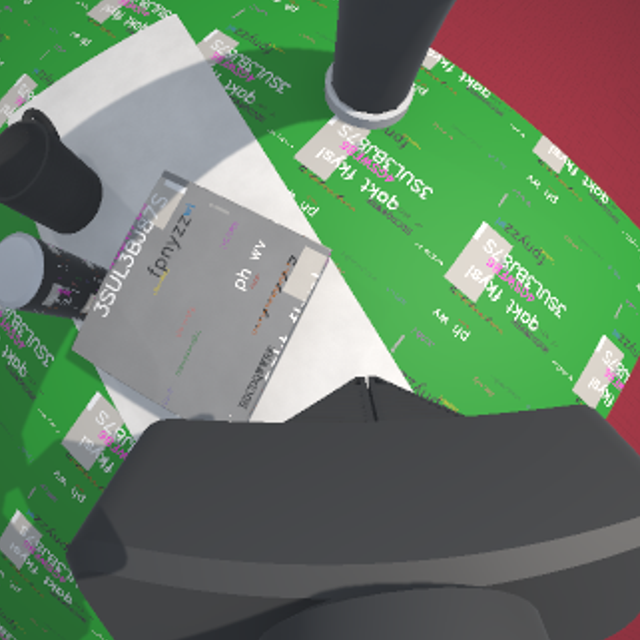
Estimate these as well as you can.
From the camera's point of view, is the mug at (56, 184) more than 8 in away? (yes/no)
Yes
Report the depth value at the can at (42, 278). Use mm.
242 mm
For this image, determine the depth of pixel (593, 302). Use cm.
38.8 cm
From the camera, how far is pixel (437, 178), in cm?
39.0 cm
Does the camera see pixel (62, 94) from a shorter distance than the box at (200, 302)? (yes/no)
No
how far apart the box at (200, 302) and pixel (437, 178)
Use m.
0.251 m
